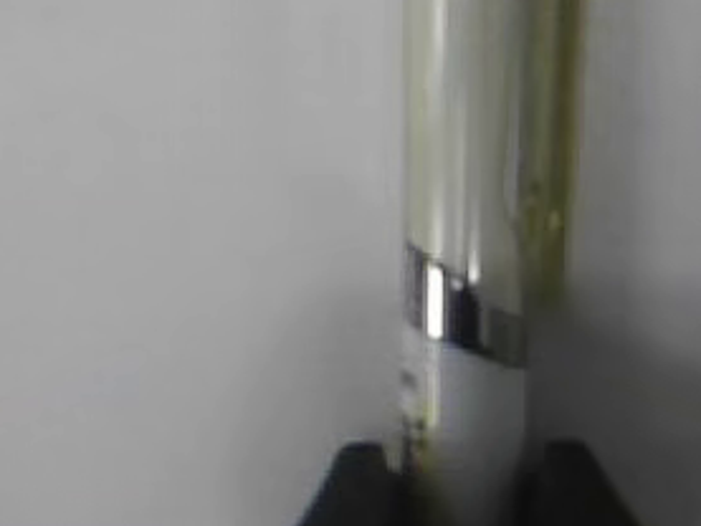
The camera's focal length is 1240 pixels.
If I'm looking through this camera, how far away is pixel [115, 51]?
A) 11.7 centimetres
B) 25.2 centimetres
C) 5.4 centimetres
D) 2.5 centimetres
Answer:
A
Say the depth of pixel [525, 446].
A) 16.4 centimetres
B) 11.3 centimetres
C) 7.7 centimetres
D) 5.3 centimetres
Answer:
B
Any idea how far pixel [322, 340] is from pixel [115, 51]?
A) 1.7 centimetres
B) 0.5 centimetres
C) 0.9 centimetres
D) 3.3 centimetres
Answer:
D
